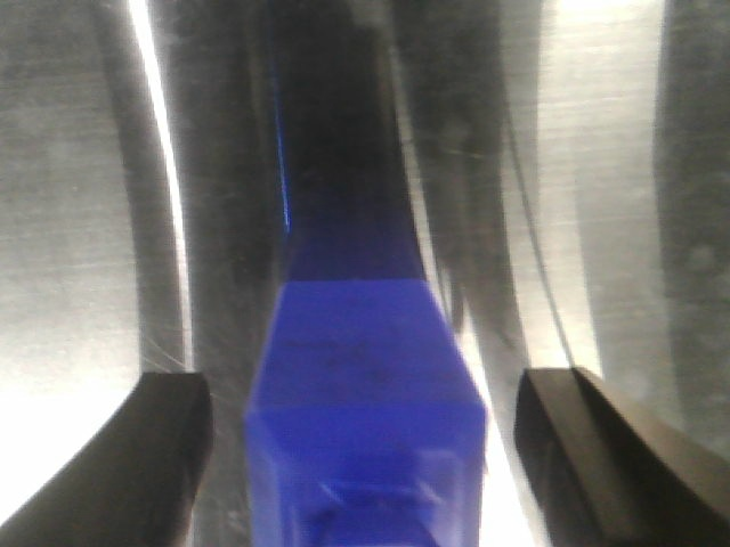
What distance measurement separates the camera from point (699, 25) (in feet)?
0.514

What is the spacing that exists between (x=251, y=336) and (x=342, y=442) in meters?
0.080

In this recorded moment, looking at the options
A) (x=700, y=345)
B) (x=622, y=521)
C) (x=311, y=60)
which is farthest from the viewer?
(x=700, y=345)

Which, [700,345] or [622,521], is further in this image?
[700,345]

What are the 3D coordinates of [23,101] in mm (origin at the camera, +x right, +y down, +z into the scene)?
(-92, -41, 154)

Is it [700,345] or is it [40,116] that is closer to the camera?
[40,116]

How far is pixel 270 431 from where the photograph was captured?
10.2cm

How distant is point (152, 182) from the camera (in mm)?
161

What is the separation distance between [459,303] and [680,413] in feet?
0.276

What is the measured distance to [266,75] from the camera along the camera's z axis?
0.509 ft

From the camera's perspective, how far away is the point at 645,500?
75mm

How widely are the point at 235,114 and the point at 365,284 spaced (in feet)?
0.200

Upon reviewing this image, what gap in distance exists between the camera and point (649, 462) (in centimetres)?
7.8

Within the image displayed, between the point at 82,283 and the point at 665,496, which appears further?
the point at 82,283

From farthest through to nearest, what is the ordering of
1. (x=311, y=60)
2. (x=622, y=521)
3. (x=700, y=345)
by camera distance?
(x=700, y=345) > (x=311, y=60) > (x=622, y=521)

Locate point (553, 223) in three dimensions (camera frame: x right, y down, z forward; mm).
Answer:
(57, -9, 170)

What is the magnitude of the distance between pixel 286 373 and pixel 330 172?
0.222 ft

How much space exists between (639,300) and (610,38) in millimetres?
79

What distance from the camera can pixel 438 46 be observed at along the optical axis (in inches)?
6.11

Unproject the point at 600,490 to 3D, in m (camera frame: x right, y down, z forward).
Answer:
(0.032, 0.032, 0.077)

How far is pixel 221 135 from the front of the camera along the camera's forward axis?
0.521ft

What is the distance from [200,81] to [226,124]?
0.51 inches

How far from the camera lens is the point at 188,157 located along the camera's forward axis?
16.0cm
